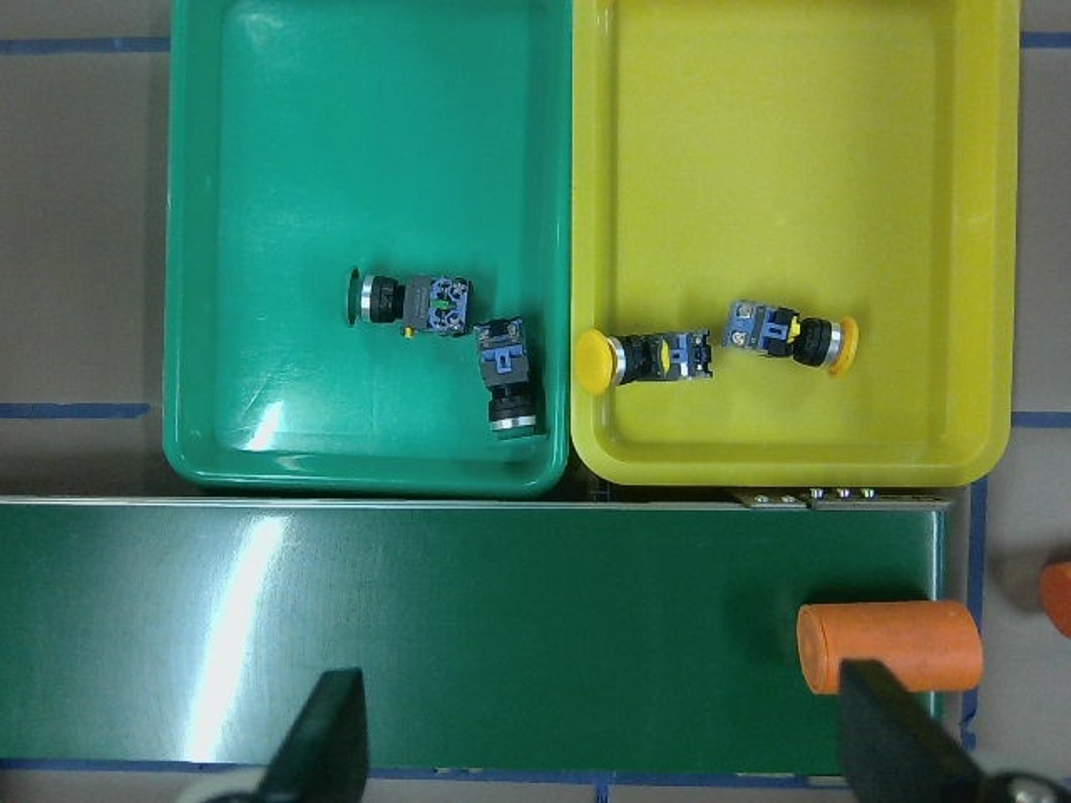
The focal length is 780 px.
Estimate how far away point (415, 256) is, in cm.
50.0
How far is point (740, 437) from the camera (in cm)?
49.9
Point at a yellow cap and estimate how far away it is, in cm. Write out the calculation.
Location: (593, 358)
Edges: (594, 330), (594, 393)
Apparent span = 393 - 330 = 63 px
True span ≈ 3.7 cm
Distance = focal length × true span / apparent span = 780 × 3.7 / 63 = 45.8 cm
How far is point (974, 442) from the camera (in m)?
0.472
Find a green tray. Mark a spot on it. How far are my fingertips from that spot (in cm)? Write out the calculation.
Where the fingertips would meet: at (596, 681), depth ≈ 16.0 cm
Green tray: at (385, 138), depth ≈ 49.7 cm
Forward = object depth - fingertip depth = 49.7 - 16.0 = 33.7 cm
Right of the fingertips ≈ -10.9 cm
Down from the fingertips ≈ -22.6 cm
Straight-line distance = √(forward² + right² + down²) = √(33.7² + (-10.9)² + (-22.6)²) = 42.0 cm
